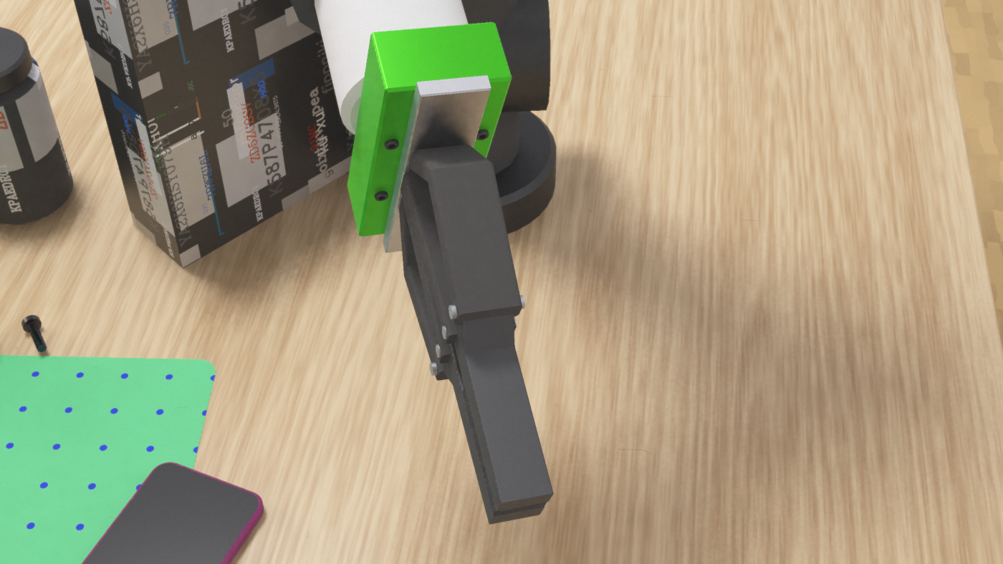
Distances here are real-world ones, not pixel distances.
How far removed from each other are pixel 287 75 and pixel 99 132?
20.1 cm

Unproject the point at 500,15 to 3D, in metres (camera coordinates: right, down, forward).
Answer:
(-0.001, -0.158, 0.784)

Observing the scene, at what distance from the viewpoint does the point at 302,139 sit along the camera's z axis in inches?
34.69

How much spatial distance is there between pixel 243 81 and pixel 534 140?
0.20 meters

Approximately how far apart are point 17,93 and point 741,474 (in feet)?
1.64

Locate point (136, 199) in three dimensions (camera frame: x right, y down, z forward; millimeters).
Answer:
(-237, -54, 863)

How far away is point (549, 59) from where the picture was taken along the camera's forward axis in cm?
79.9

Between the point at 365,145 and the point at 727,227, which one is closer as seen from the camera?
the point at 365,145

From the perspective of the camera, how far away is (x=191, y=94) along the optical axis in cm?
79.1

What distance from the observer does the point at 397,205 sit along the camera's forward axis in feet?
1.59

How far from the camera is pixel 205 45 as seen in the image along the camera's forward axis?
77.9cm

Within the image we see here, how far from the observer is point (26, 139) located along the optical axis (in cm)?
84.8

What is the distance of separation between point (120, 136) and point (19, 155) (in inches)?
3.07

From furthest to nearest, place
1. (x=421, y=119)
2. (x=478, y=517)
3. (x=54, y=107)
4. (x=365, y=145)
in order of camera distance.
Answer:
(x=54, y=107) → (x=478, y=517) → (x=365, y=145) → (x=421, y=119)

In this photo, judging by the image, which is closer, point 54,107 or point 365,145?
point 365,145

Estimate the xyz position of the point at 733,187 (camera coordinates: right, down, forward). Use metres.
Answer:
(0.161, -0.065, 0.923)

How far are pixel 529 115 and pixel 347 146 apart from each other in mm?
127

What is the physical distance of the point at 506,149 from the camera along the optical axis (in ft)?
2.87

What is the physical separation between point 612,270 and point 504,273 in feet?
1.46

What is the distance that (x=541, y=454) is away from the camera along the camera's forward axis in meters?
0.42

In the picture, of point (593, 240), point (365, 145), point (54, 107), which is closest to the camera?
point (365, 145)

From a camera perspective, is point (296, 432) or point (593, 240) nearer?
point (296, 432)

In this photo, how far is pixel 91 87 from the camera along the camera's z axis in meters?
1.00
